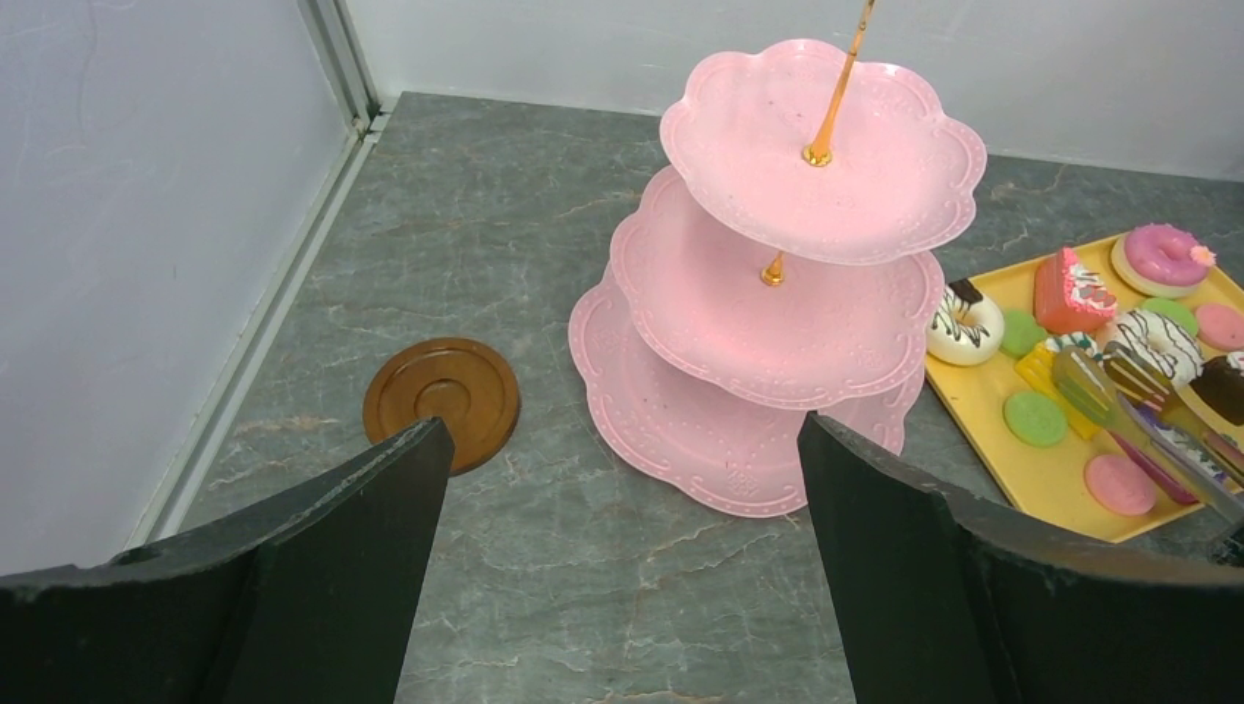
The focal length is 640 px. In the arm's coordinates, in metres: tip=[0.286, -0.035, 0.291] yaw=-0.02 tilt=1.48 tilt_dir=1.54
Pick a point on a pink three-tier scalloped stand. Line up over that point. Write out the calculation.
Pink three-tier scalloped stand: at (715, 352)
Spot straight below the gripper: (609, 648)
Gap right in the image: about 0.057 m
Gap up in the image: about 0.139 m
Image right, in the arm's axes = (cos(yaw), sin(yaw)) = (cos(-0.02), sin(-0.02)) = (1.000, -0.020)
Image up, in the arm's axes = (-sin(yaw), cos(yaw)) = (0.020, 1.000)
Move = gap right * image right + gap up * image up = 0.057 * (1.000, -0.020) + 0.139 * (0.020, 1.000) = (0.060, 0.138) m
New position = tip + move = (0.286, -0.035) + (0.060, 0.138) = (0.346, 0.103) m
Distance to move = sqrt(0.060^2 + 0.138^2) = 0.150 m
Lined up to begin with (within 0.02 m)? 0.150 >= 0.02, so no
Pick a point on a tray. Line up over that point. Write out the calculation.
Tray: at (1039, 475)
Spot straight below the gripper: (609, 648)
Gap right in the image: about 0.304 m
Gap up in the image: about 0.110 m
Image right, in the arm's axes = (cos(yaw), sin(yaw)) = (cos(-0.02), sin(-0.02)) = (1.000, -0.020)
Image up, in the arm's axes = (-sin(yaw), cos(yaw)) = (0.020, 1.000)
Move = gap right * image right + gap up * image up = 0.304 * (1.000, -0.020) + 0.110 * (0.020, 1.000) = (0.306, 0.104) m
New position = tip + move = (0.286, -0.035) + (0.306, 0.104) = (0.592, 0.069) m
Distance to move = sqrt(0.306^2 + 0.104^2) = 0.323 m
Lined up to begin with (within 0.02 m)? 0.323 >= 0.02, so no
